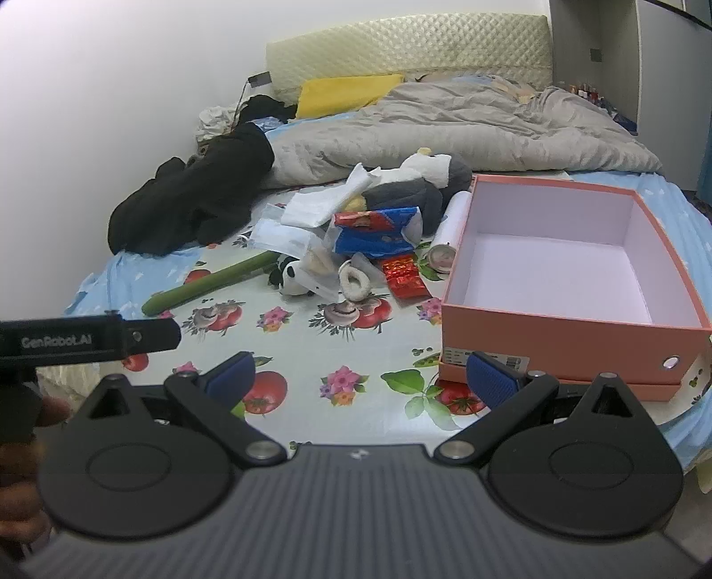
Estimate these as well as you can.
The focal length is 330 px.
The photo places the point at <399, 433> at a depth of 12.8 in.
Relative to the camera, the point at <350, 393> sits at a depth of 14.9 in.
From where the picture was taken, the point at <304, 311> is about 20.1 in away.
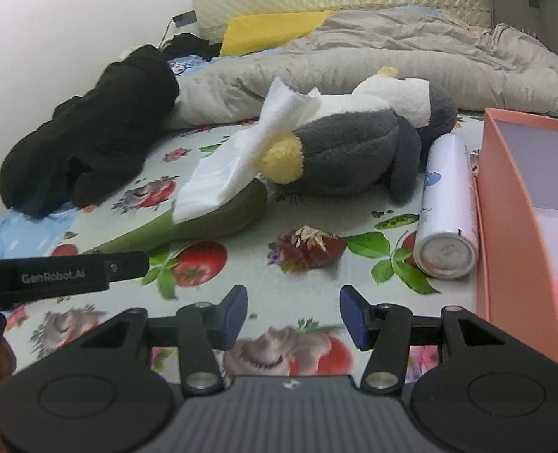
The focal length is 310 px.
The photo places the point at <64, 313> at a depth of 11.7 in.
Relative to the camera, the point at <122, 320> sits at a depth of 3.4 in.
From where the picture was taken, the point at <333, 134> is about 10.7 in away.
